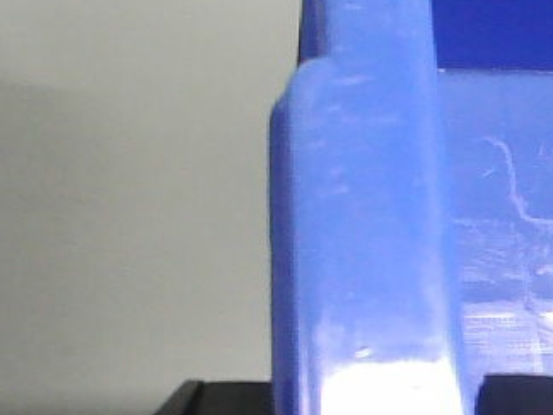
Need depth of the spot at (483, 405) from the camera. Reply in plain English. In this image, the depth of the spot at (483, 405) is roughly 95 mm.
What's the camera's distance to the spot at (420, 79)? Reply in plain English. From where the picture was taken, the spot at (420, 79) is about 111 mm away.
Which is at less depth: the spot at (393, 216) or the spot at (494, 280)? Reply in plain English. Looking at the spot at (393, 216) and the spot at (494, 280), what sits nearer the lens is the spot at (393, 216).
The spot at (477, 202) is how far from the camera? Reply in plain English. The distance between the camera and the spot at (477, 202) comes out to 293 mm.
